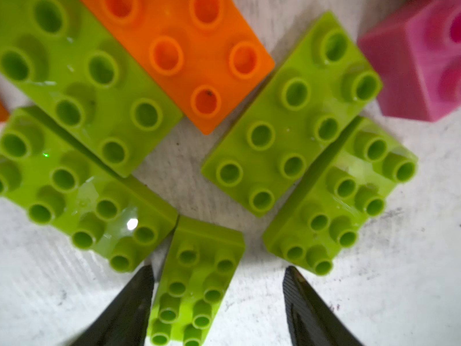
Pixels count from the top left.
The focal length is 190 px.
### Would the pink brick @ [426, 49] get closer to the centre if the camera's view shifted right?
Yes

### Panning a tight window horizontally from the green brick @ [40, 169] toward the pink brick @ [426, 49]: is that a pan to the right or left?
Right

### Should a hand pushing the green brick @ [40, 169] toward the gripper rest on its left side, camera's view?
Yes

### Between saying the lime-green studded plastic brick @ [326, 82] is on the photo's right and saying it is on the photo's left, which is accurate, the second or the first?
The first

